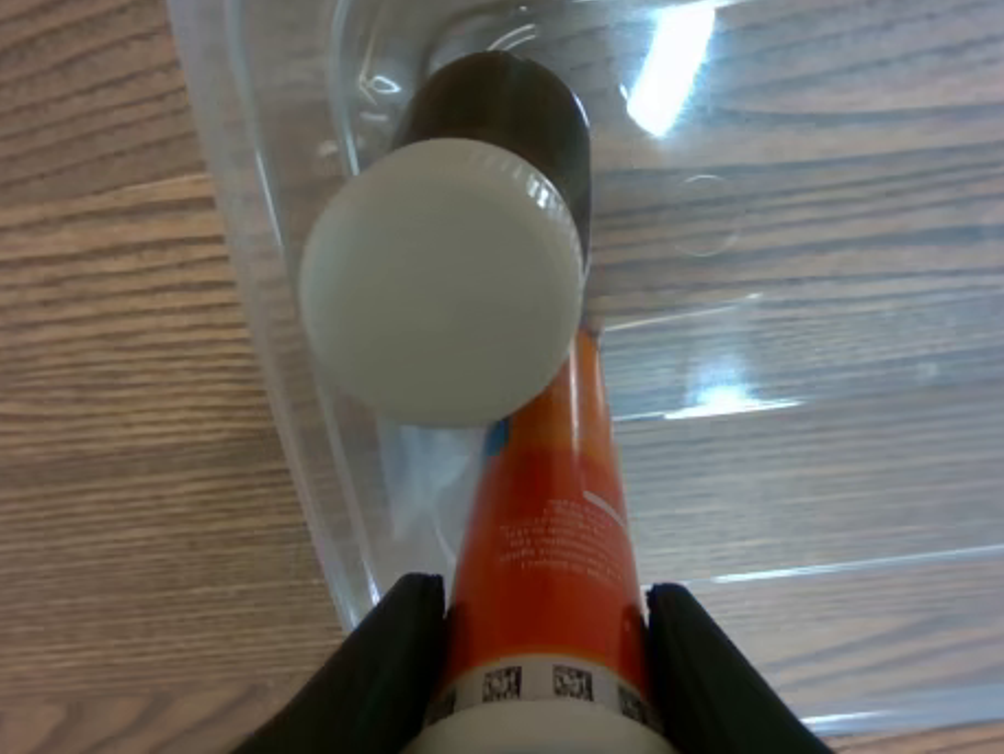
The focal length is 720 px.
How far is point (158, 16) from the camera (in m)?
0.168
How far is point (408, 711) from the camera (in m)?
0.075
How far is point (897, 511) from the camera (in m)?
0.211
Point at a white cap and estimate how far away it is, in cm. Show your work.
Position in the image: (439, 286)
Opposite edges: (427, 424), (455, 138)
Size in the image = √((455 - 427)² + (424 - 138)²) = 287 px
Actual size ≈ 2.9 cm
Distance = focal length · actual size / size in the image = 720 · 2.9 / 287 = 7.3 cm
